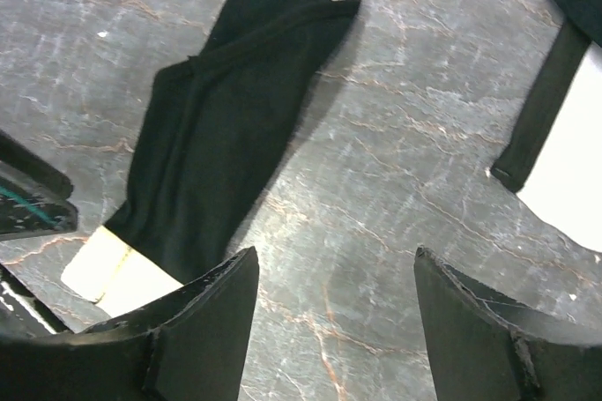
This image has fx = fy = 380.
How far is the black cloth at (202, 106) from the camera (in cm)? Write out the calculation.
True span: about 8.0 cm
Opposite edges: (155, 81), (284, 149)
Span in the image = sqrt((284 - 155)^2 + (149 - 81)^2) = 146 px
Distance from the camera = focal length * true span / span in the image = 380 * 8.0 / 146 = 20.8 cm
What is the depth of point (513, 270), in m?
0.205
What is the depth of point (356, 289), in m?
0.215
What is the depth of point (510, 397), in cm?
6.7
